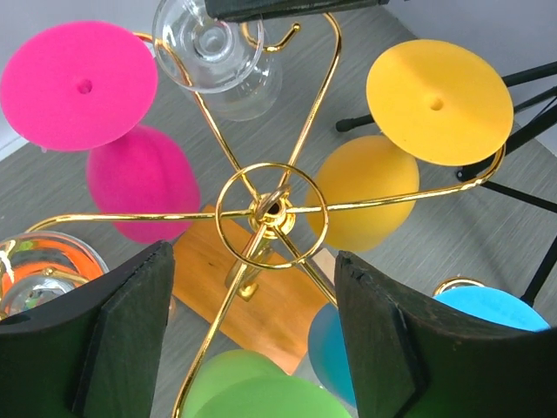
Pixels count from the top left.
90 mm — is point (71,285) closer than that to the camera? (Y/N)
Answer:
N.
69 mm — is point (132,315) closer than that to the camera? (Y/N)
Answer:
N.
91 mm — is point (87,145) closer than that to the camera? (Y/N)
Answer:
N.
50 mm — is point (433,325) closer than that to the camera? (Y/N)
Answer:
N.
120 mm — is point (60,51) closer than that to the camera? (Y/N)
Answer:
N.
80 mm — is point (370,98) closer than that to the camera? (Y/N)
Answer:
N.
